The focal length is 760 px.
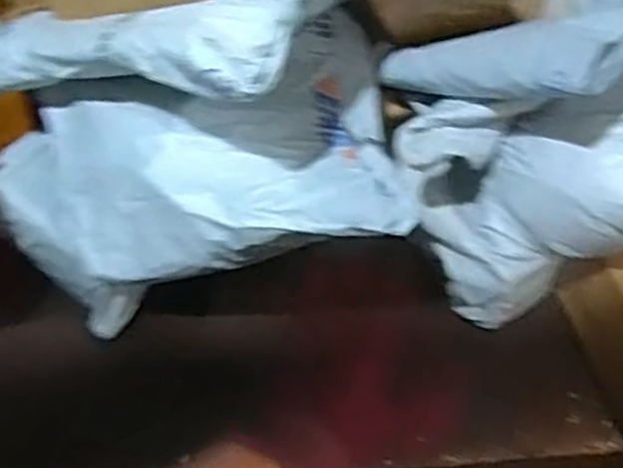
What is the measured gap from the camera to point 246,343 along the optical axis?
37.18 inches

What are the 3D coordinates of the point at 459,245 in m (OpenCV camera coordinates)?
(0.149, 0.012, 0.769)

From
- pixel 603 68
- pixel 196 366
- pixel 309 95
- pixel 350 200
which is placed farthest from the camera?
pixel 196 366

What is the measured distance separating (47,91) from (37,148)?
0.193 feet

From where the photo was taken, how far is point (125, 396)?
0.875 meters

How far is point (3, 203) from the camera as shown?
745mm

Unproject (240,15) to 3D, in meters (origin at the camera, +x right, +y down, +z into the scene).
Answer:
(-0.052, -0.160, 0.548)

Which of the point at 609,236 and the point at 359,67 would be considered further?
the point at 359,67

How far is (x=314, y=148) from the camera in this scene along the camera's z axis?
0.693m

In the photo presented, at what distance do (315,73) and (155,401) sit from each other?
433 millimetres

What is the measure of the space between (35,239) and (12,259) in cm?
5.3

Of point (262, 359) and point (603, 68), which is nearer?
point (603, 68)

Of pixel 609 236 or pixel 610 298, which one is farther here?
pixel 610 298

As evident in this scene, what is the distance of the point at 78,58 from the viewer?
1.970 feet

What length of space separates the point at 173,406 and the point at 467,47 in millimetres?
536

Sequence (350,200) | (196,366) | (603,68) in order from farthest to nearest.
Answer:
(196,366), (350,200), (603,68)

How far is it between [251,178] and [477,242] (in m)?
0.249

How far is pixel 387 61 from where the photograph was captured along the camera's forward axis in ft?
2.473

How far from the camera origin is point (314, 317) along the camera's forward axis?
97.3 cm

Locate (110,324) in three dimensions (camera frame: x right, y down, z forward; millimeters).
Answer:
(-208, 94, 784)

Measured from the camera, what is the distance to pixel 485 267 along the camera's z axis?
0.756 m

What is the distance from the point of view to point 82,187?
26.93 inches

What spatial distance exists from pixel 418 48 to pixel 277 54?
211mm
